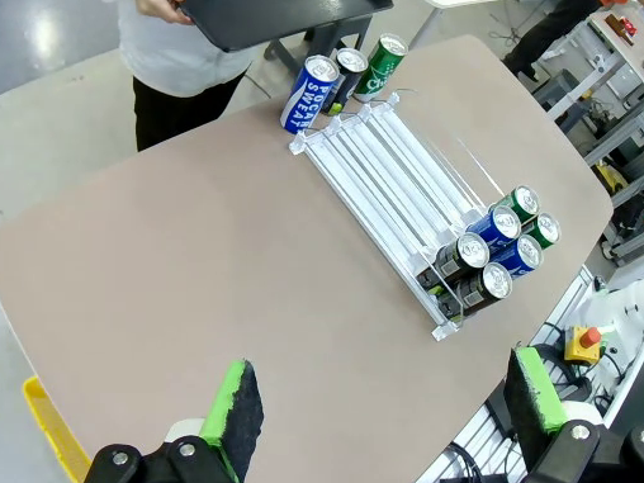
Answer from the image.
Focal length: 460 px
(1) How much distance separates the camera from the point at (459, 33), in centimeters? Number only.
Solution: 266
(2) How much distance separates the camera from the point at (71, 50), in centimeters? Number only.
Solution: 165
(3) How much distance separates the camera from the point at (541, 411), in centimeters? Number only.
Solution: 10
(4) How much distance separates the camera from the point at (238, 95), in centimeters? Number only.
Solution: 185
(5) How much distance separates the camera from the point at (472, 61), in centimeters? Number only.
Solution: 101
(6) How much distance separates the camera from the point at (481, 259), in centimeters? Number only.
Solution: 59
